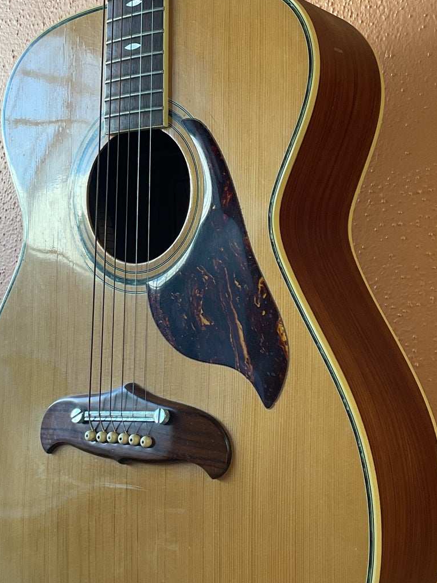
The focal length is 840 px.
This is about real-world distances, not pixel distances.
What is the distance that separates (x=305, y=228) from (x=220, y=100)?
0.14 metres

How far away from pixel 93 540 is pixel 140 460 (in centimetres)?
10

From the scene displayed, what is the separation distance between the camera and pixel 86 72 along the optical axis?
0.86 metres

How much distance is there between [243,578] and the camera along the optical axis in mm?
691

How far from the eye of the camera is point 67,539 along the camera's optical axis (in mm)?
805

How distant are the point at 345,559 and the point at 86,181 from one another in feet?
1.42

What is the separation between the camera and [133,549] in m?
0.75

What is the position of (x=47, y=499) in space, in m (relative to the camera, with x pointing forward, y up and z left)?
(0.82, -0.20, 0.17)

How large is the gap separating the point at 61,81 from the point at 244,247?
0.31 metres

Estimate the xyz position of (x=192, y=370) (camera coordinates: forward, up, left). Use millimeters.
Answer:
(737, -69, 22)

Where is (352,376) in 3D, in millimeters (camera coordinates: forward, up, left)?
(670, -67, -107)

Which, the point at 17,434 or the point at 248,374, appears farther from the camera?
the point at 17,434

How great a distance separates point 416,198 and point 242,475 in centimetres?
38

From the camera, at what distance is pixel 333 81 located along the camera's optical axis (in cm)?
72

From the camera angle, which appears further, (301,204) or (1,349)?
(1,349)

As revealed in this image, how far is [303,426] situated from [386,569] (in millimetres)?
124

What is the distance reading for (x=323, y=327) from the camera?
68cm

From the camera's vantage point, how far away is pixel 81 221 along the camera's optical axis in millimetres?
837

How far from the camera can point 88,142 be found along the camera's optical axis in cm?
84

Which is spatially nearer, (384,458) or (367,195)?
(384,458)

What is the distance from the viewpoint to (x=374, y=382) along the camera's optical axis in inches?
27.2
